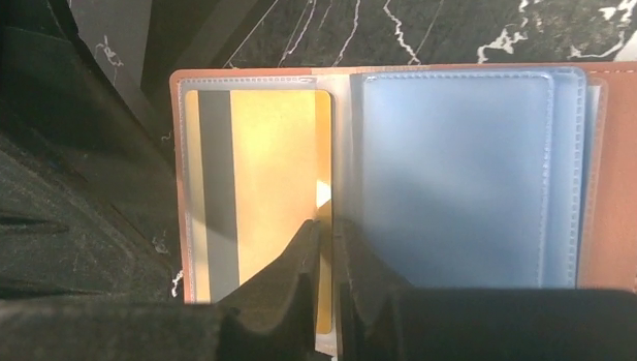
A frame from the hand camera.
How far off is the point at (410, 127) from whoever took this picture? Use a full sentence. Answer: The point at (410, 127) is at a depth of 131 millimeters.
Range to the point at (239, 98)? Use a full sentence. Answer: The camera is separated from the point at (239, 98) by 155 millimeters.
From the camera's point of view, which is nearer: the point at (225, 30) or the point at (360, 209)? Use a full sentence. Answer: Of the point at (225, 30) and the point at (360, 209), the one in front from the camera's view is the point at (360, 209).
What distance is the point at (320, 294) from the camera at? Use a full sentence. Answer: The point at (320, 294) has a depth from the camera of 153 millimeters.
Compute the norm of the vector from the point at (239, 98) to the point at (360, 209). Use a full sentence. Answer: The Euclidean distance from the point at (239, 98) to the point at (360, 209) measures 57 millimeters.
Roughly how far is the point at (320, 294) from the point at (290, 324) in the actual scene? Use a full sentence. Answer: Measured in 3D, the distance from the point at (320, 294) to the point at (290, 324) is 84 millimeters.
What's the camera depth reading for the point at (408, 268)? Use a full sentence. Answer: In this image, the depth of the point at (408, 268) is roughly 134 millimeters.
